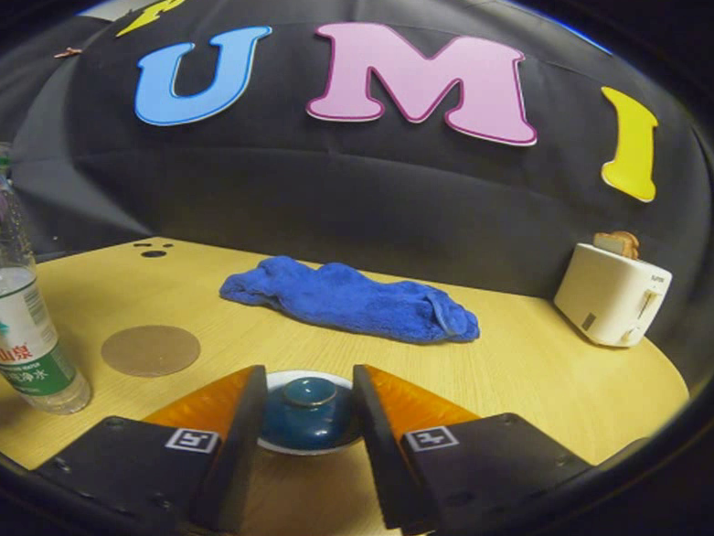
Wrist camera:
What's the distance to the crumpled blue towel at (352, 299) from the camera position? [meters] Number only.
0.354
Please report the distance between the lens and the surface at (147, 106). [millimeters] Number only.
355
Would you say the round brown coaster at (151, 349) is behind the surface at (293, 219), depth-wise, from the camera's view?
No
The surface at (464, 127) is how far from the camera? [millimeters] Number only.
370
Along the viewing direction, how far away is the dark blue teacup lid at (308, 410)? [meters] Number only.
0.110
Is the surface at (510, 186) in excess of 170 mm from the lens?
Yes
